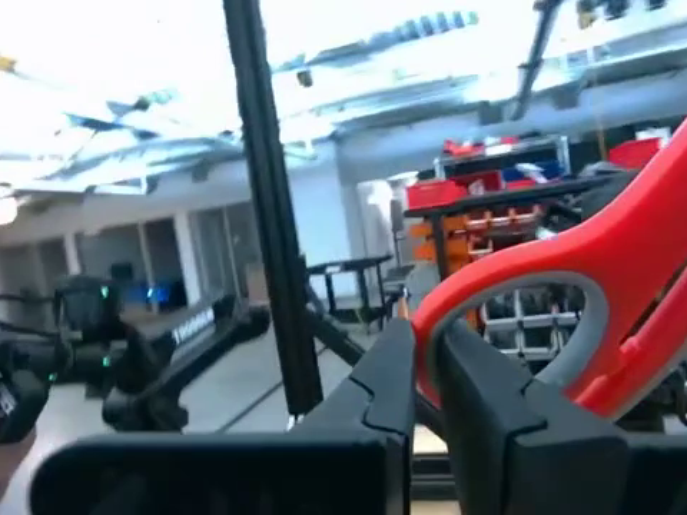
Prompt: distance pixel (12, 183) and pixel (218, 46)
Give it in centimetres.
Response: 274 centimeters

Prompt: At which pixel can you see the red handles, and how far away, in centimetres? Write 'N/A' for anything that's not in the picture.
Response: (604, 315), 9 centimeters

